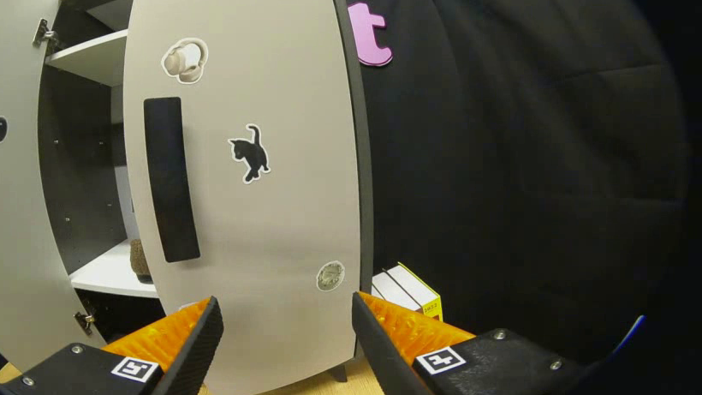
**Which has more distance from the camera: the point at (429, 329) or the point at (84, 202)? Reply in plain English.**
Between the point at (84, 202) and the point at (429, 329), the more distant from the lens is the point at (84, 202).

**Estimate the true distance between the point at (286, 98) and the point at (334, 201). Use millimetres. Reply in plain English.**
The point at (334, 201) lies at a distance from the point at (286, 98) of about 153 mm.

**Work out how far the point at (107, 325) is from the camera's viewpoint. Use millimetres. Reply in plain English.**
The point at (107, 325) lies at roughly 349 mm from the camera.

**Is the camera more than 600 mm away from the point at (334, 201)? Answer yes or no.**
No

